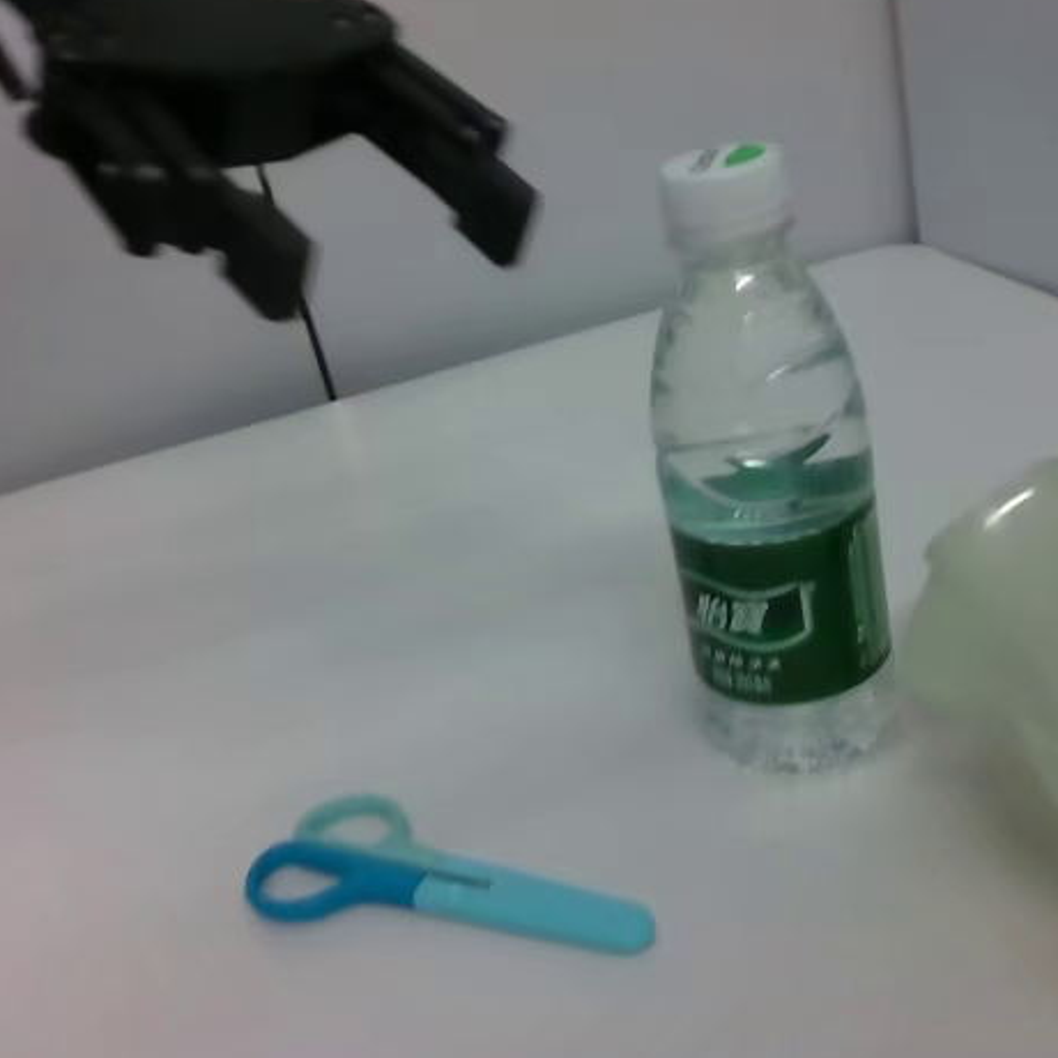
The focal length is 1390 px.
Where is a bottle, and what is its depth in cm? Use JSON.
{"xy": [776, 543], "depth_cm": 36.8}
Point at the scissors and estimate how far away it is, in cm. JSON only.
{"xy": [447, 895], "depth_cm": 37.7}
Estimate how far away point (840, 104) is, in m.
0.800
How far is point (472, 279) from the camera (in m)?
0.780
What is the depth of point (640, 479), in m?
0.604
